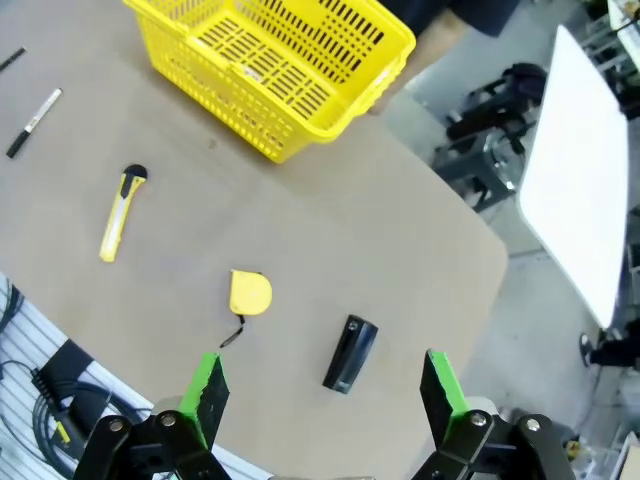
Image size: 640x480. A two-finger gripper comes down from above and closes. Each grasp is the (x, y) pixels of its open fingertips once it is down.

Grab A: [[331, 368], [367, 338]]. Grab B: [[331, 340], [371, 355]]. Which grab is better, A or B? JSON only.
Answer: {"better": "B", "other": "finger_hits_object"}

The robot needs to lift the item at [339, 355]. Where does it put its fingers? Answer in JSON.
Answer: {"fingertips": [[329, 345], [370, 359]]}

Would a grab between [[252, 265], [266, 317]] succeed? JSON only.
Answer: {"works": true}

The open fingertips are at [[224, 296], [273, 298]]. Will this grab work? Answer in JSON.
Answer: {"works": true}

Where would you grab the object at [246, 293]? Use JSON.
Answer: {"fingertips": [[222, 292], [275, 294]]}

